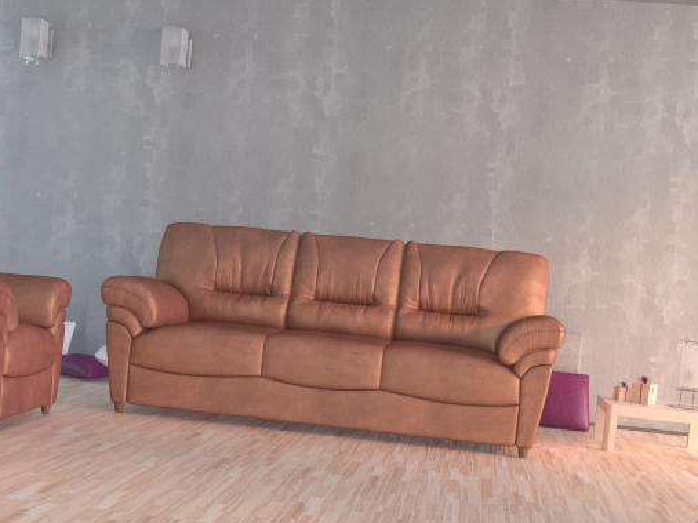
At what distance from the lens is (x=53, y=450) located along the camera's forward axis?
456 cm

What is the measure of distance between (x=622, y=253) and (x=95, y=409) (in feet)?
10.6

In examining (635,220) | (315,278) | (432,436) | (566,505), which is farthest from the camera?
(635,220)

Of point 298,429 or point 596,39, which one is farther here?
point 596,39

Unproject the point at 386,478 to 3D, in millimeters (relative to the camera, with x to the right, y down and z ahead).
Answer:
(146, 835, 4682)

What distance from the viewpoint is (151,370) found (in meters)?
5.76

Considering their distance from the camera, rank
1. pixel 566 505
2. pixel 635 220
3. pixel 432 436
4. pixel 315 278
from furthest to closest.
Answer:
pixel 635 220
pixel 315 278
pixel 432 436
pixel 566 505

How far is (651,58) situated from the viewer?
725cm

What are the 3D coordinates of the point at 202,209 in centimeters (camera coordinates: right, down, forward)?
(-90, -32, 752)

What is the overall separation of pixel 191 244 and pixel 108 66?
1.69 m

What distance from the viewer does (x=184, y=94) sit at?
7.54 metres

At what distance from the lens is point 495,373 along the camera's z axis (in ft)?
18.3

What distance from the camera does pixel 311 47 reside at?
24.5 ft

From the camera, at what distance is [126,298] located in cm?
576

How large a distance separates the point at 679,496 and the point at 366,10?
12.1 feet

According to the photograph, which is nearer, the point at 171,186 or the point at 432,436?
the point at 432,436

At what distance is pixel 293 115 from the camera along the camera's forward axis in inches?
294

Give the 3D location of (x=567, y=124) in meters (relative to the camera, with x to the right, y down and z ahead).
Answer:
(1.27, -0.79, 7.30)

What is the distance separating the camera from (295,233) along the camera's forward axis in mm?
6547

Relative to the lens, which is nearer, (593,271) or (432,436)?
(432,436)

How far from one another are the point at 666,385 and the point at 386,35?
264cm

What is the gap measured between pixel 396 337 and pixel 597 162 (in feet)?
6.08

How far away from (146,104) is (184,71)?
0.32 metres
